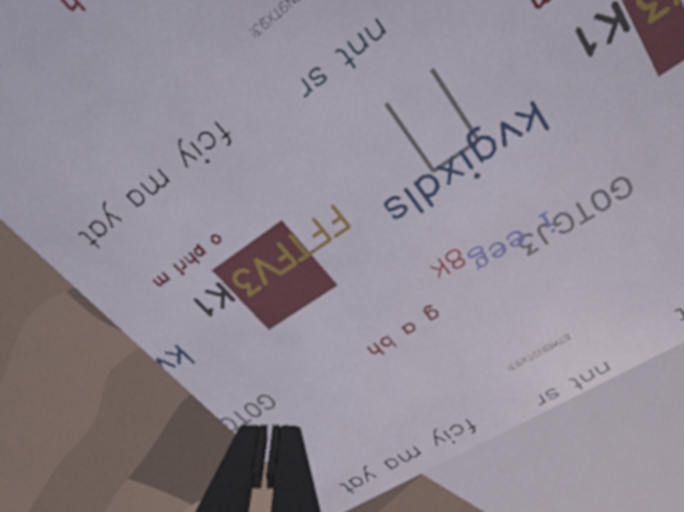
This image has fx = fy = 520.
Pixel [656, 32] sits 15.2cm from the camera.
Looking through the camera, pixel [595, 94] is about 16.0cm away.
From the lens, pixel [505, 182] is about 17.2cm away.
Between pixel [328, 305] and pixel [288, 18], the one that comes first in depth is pixel [288, 18].
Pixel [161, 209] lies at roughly 17.5cm from the camera.
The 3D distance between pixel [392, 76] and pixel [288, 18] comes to 3.5cm.
